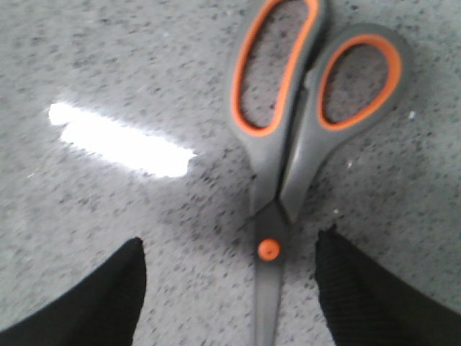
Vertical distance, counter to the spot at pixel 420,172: 0mm
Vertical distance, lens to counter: 170mm
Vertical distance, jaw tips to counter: 58mm
